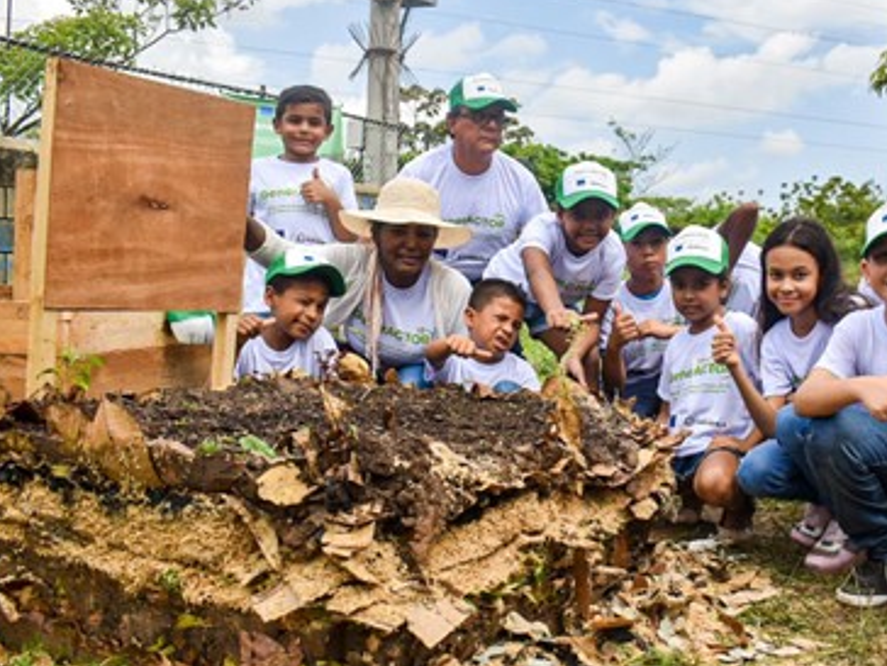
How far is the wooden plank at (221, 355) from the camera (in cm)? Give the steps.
Opposite edges: (227, 313), (220, 389)
Real span ≈ 26.2 cm
Span in the image = √((227 − 220)² + (389 − 313)²) = 76 px
Focal length ≈ 1210 px
Depth = focal length × real span ÷ span in the image = 1210 × 26.2 ÷ 76 = 417.1 cm
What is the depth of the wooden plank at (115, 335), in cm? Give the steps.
Opposite edges: (57, 340), (171, 340)
Real span ≈ 35.1 cm
Span in the image = 171 − 57 = 114 px
Depth = focal length × real span ÷ span in the image = 1210 × 35.1 ÷ 114 = 372.6 cm
